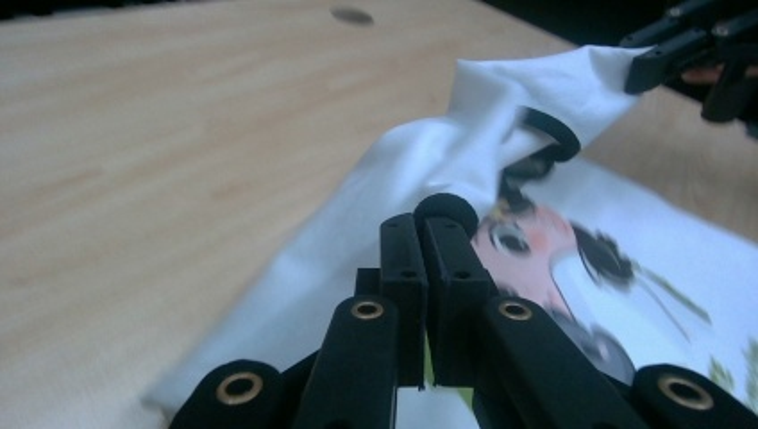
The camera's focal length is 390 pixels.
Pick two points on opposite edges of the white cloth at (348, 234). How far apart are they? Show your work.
Actual span ≈ 26.1 cm
Edges: (188, 357), (596, 47)
Apparent span = √((596 − 188)² + (357 − 47)²) = 512 px
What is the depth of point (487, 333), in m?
0.066
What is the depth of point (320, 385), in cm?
5.2
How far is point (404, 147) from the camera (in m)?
0.177
